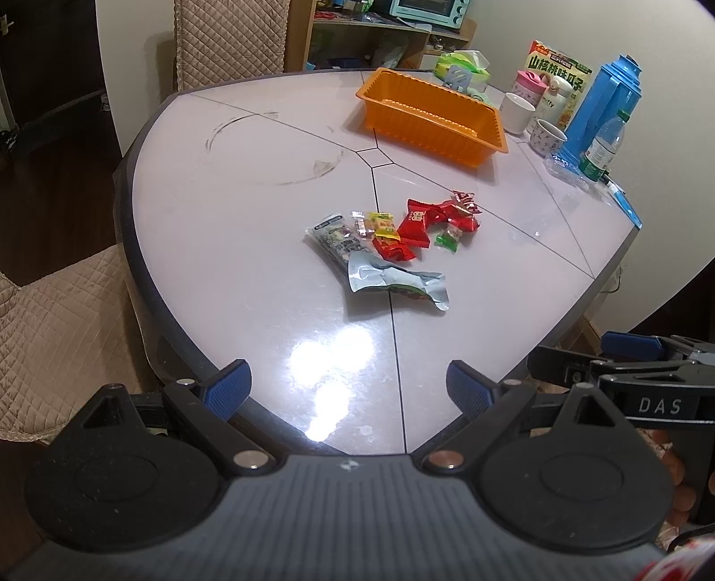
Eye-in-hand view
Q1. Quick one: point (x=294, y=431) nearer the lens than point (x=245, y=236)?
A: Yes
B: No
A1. A

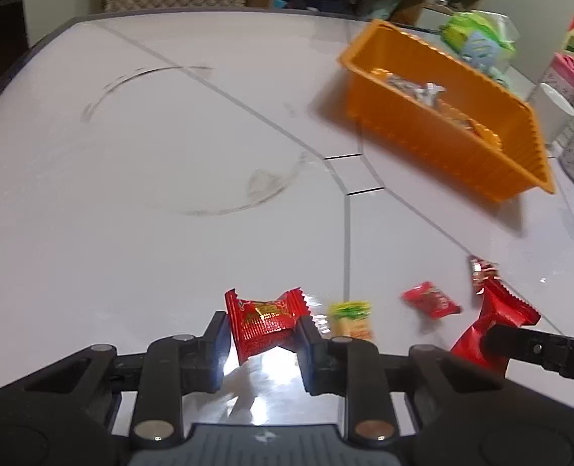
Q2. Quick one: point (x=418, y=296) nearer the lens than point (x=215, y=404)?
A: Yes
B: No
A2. B

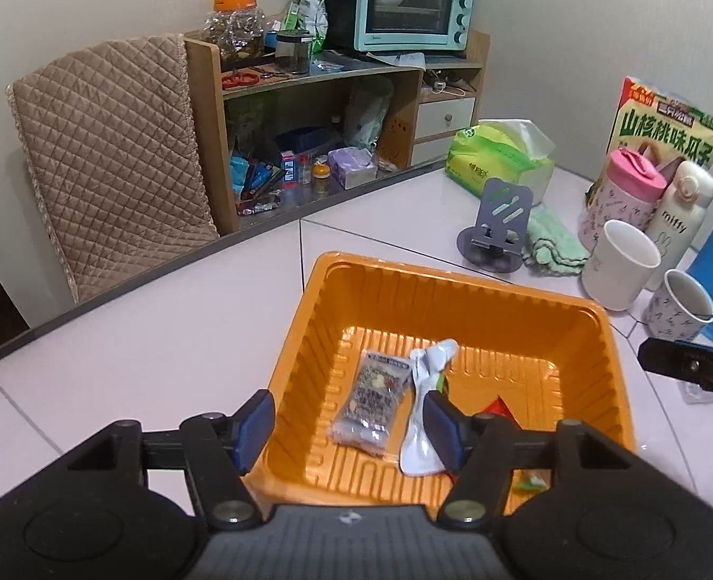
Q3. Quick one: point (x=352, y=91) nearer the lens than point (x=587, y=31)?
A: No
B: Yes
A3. A

